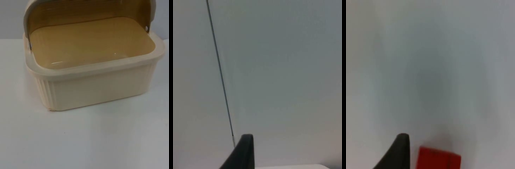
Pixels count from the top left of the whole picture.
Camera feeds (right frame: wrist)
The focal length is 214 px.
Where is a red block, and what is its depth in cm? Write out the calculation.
Pixel: (439, 160)
Endpoints: (418, 157), (460, 157)
Span in pixels = 460 - 418 = 42 px
Actual span ~ 5.1 cm
Depth = focal length * actual span / span in pixels = 214 * 5.1 / 42 = 26.0 cm
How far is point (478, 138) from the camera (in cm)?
29.6
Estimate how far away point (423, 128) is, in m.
0.300
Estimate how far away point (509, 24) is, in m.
0.358
